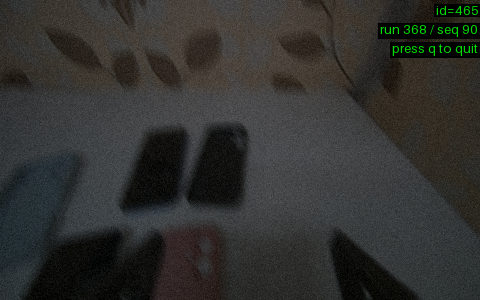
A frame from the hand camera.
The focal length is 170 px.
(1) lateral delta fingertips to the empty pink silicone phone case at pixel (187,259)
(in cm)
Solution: Left 5.8 centimetres
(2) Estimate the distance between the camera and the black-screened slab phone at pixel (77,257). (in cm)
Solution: 16.8 centimetres
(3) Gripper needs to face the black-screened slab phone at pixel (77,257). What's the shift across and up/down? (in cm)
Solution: Left 16.6 centimetres, down 8.1 centimetres
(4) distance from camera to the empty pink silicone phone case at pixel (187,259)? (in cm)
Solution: 17.0 centimetres
